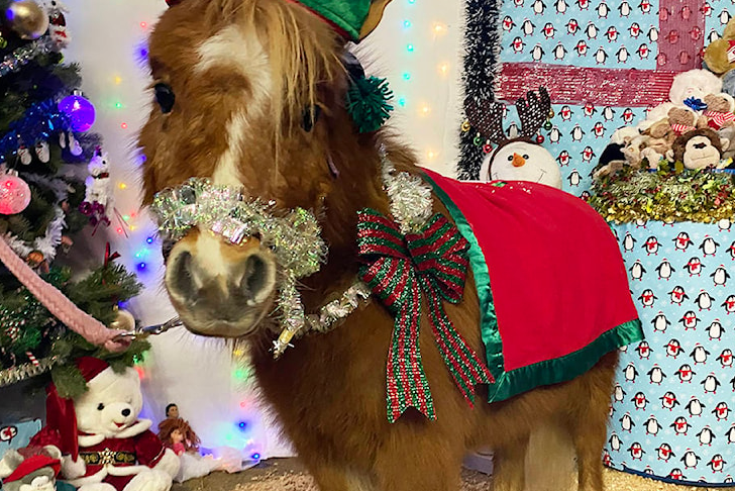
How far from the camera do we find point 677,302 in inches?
70.3

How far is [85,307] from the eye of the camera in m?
1.80

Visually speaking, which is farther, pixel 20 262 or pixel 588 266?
pixel 588 266

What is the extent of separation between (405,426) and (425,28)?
178cm

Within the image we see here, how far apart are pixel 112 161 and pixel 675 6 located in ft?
6.59

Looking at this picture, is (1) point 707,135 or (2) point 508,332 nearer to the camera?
(2) point 508,332

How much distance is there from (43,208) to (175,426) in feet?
2.50

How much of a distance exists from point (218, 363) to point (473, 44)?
1466mm

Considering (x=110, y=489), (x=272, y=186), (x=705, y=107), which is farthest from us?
(x=705, y=107)

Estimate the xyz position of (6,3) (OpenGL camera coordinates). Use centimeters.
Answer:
(-92, 61, -169)

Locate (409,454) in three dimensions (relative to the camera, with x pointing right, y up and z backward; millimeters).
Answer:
(66, -324, -971)

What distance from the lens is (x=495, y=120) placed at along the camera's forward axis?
7.39ft

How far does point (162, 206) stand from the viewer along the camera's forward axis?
753 mm

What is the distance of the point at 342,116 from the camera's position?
0.89 m

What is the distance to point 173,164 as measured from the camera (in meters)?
0.80

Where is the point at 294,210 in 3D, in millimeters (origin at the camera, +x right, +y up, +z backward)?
(-91, 43, -803)

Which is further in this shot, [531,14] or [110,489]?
[531,14]

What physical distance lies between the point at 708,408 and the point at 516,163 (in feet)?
3.12

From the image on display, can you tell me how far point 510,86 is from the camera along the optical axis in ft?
7.65

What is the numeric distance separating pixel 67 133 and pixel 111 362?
2.21ft

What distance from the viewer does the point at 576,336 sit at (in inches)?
52.2

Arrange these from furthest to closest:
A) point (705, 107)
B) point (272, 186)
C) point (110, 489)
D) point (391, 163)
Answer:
point (705, 107)
point (110, 489)
point (391, 163)
point (272, 186)

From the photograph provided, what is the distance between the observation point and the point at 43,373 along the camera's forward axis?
1.81 m
